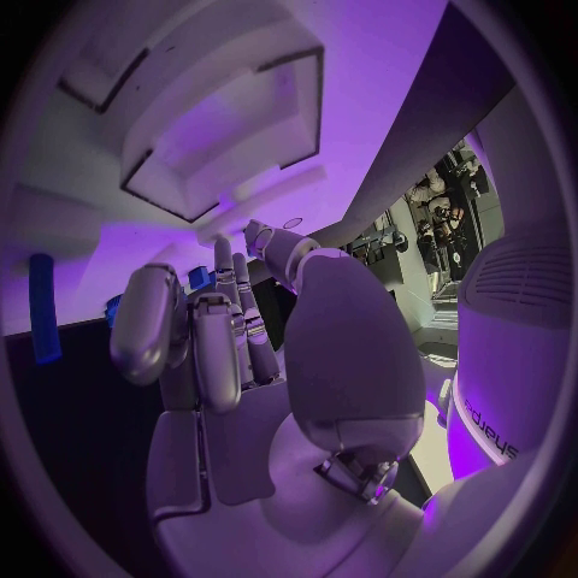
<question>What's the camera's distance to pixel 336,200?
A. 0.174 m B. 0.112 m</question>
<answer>A</answer>
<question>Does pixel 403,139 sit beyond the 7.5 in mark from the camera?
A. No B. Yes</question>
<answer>A</answer>
